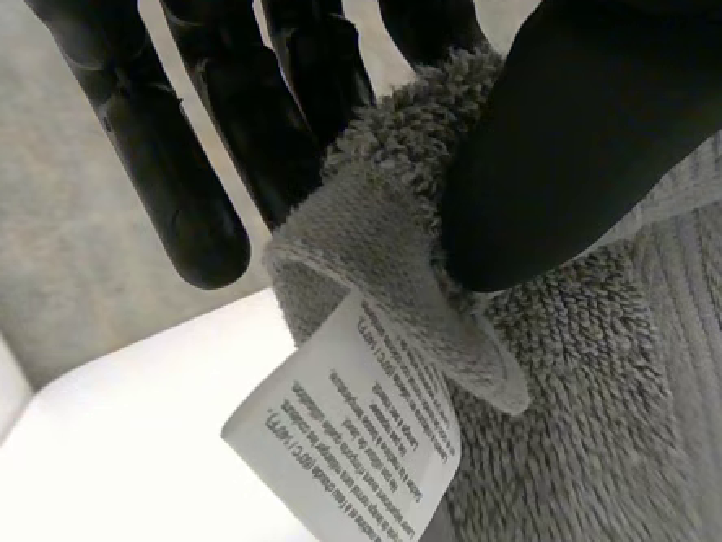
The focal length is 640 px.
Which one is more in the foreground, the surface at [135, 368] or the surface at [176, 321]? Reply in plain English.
The surface at [135, 368] is closer.

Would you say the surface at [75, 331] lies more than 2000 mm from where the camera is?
Nope

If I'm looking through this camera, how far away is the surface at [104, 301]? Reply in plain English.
656 mm from the camera.

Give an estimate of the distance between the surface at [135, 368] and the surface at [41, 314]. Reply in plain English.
About 138 mm.

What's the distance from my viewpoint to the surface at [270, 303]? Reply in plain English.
Close to 632 mm.

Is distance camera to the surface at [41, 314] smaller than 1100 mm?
Yep

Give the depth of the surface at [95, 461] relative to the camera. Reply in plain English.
The camera is 430 mm from the surface at [95, 461].

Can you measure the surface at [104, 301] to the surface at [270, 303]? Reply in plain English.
Roughly 172 mm in a straight line.

